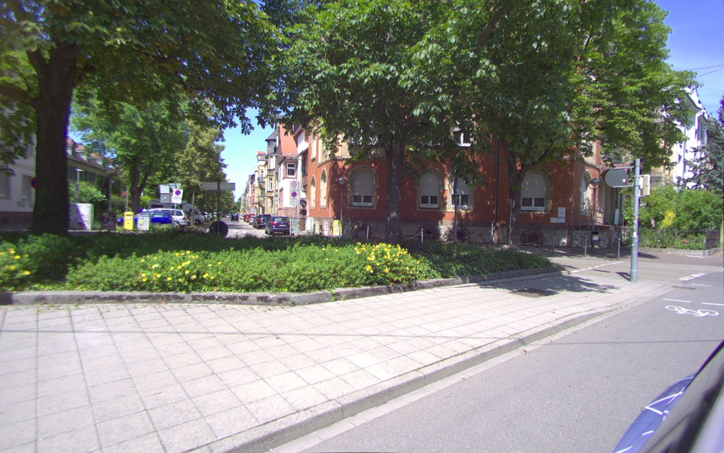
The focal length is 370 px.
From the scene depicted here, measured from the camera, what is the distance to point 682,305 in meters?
7.65

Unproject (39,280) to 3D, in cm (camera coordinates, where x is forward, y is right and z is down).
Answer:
(566, -481, 85)

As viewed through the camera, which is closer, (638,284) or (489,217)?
(638,284)

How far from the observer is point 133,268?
18.1ft

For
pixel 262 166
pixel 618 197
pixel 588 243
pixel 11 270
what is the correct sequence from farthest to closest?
pixel 262 166, pixel 618 197, pixel 588 243, pixel 11 270

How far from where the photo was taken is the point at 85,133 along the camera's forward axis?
116 ft

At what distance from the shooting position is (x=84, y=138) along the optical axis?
38.6m

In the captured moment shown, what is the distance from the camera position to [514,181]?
24.1 meters

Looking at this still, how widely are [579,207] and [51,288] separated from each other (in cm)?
2462

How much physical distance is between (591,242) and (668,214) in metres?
8.00

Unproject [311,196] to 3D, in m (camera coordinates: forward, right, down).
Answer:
(32.51, -3.99, -2.12)

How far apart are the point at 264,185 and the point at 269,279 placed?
7168 centimetres

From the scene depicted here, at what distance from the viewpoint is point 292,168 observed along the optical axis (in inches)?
2227

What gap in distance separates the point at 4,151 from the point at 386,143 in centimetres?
1838

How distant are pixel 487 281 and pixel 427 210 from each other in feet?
53.2

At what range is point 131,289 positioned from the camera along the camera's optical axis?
5.44 m

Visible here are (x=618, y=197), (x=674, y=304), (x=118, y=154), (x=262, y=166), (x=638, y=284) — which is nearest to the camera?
(x=674, y=304)

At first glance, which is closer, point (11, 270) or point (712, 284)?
point (11, 270)

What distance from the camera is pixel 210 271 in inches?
233

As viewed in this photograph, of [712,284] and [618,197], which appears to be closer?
[712,284]

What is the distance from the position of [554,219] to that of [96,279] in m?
23.6

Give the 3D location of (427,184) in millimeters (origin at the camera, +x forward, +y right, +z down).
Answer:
(25163, 4733, -2421)

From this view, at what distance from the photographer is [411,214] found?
25.1 meters
